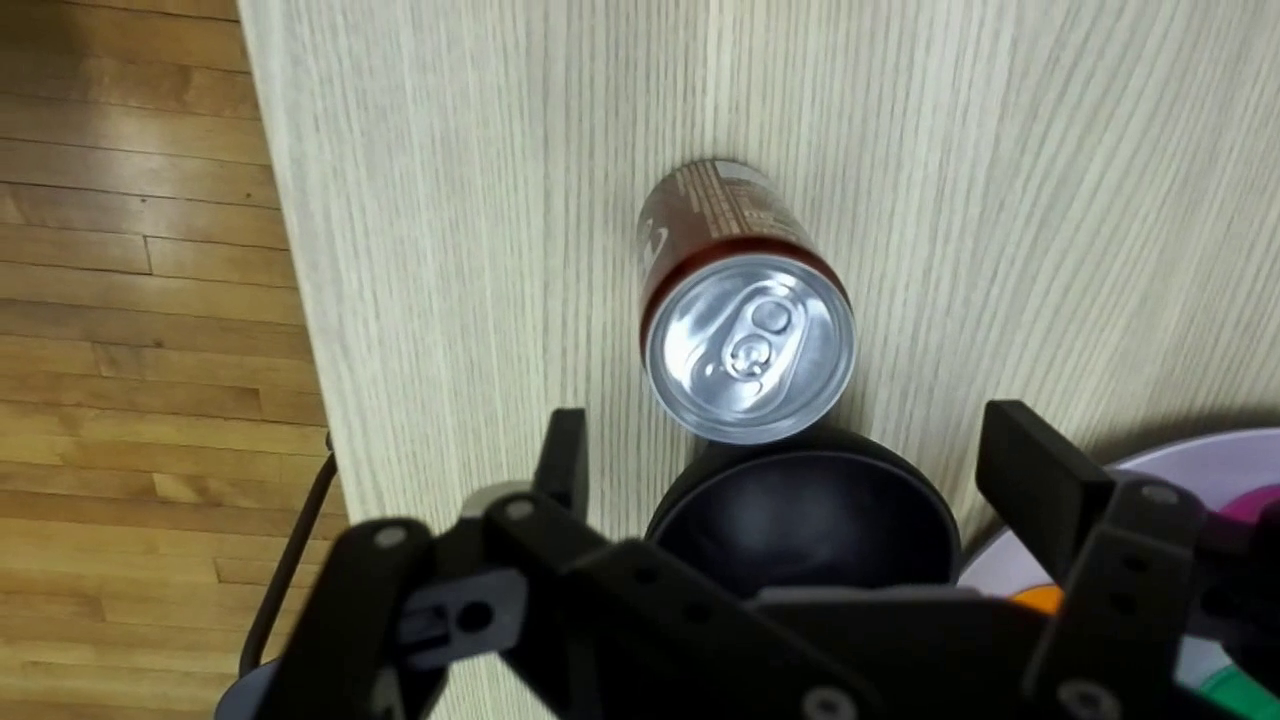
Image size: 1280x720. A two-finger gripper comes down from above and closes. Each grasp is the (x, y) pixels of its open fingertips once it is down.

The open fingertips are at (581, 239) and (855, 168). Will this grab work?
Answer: No

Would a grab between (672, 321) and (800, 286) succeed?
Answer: No

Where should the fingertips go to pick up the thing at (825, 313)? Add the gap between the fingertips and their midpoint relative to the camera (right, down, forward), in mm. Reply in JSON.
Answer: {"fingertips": [[612, 343], [865, 262]], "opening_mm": 77, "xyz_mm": [26, -14, 212]}

